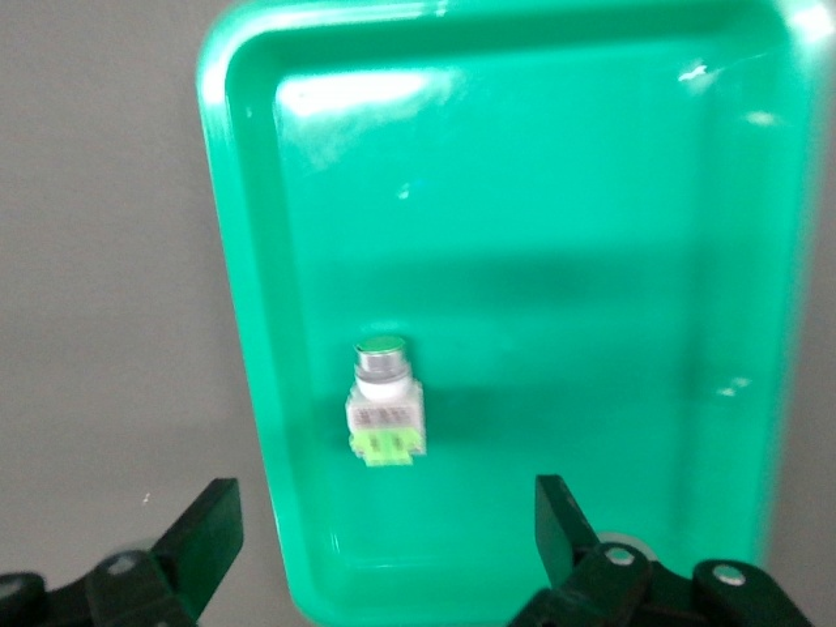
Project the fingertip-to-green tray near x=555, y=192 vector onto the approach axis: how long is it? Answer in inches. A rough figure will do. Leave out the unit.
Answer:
4
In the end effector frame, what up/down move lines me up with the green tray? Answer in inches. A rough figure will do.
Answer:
up by 5
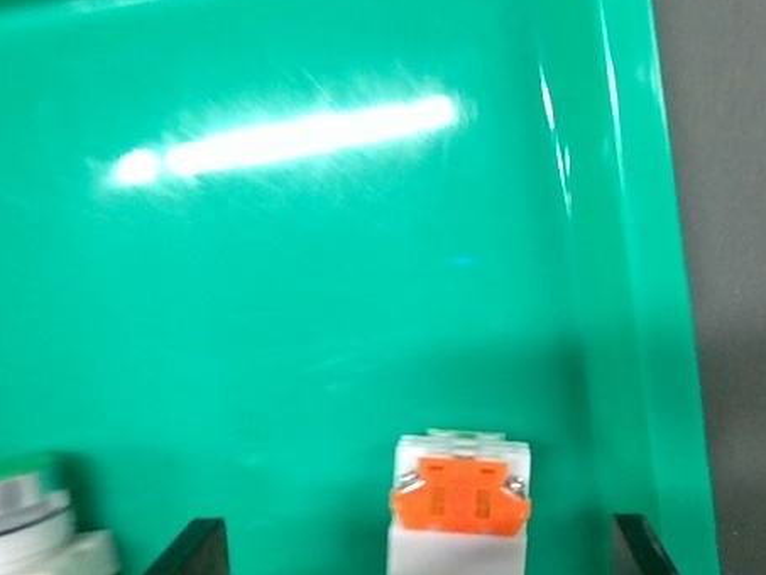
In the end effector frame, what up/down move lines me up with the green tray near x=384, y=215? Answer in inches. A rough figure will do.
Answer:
up by 3
